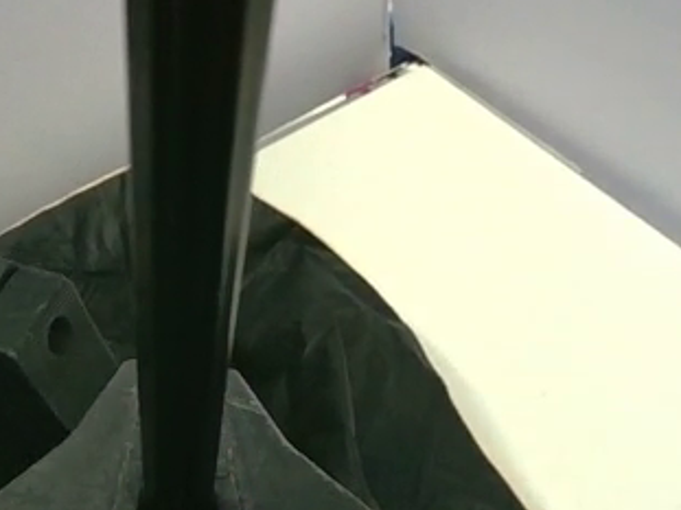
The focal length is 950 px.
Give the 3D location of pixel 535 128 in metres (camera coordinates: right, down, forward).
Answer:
(0.141, -0.094, 0.737)

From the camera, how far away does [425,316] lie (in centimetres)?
63.4

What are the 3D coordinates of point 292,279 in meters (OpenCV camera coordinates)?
(-0.032, 0.015, 0.606)

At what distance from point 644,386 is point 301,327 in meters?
0.20

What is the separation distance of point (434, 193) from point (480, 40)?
0.12m

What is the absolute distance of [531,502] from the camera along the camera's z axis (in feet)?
1.78

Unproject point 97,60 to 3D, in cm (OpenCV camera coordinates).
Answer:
(-17.4, -13.9, 66.3)

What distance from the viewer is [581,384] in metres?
0.59

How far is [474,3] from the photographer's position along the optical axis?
719 mm

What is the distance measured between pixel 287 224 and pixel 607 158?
8.78 inches

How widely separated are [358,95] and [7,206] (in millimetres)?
308

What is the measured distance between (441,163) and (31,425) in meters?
0.56

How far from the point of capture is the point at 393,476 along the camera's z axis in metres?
0.51

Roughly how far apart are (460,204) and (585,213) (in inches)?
3.30

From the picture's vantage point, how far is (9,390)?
185 millimetres

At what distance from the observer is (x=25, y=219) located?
706 millimetres

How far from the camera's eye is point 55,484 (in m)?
0.09

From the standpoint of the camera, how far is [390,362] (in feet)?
1.84
